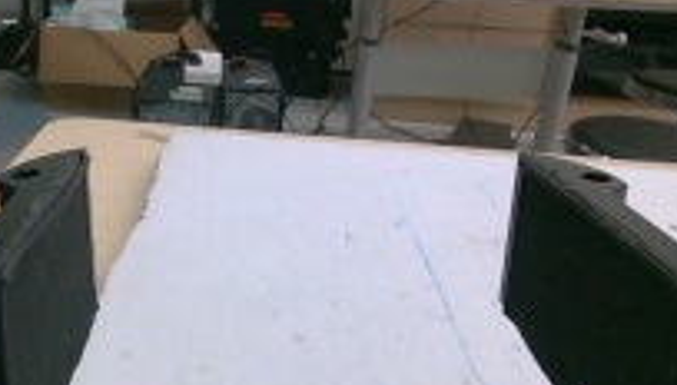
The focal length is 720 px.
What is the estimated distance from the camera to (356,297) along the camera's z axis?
0.300m

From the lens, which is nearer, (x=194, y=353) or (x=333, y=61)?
(x=194, y=353)

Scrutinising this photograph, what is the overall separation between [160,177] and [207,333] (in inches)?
5.81

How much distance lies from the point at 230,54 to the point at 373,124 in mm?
610

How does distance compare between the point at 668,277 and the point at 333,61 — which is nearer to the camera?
the point at 668,277

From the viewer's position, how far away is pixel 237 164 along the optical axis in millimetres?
421

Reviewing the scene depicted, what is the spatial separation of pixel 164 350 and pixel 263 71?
1688 millimetres

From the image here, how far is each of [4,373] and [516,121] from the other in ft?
9.350

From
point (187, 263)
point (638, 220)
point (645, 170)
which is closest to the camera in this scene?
point (638, 220)

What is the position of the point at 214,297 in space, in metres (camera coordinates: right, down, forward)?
(-0.050, 0.042, 0.285)

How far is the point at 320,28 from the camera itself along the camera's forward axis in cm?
261.8

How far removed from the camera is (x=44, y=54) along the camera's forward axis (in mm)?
2429

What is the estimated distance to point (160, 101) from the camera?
4.976 ft

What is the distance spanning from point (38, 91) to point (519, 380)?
9.031 feet

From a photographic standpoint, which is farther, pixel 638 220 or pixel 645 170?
pixel 645 170

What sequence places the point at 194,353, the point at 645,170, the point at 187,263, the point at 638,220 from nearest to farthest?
the point at 638,220 → the point at 194,353 → the point at 187,263 → the point at 645,170

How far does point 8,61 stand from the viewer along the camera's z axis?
287.2cm

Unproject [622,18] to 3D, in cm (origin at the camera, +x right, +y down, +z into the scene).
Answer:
(103.2, -64.7, 281.7)

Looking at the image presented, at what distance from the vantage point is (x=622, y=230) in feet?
0.293

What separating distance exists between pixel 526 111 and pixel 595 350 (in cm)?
284.1

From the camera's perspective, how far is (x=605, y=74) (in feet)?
8.776

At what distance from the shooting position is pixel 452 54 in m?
2.068

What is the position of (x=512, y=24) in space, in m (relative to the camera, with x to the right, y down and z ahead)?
(0.591, -0.583, 2.592)
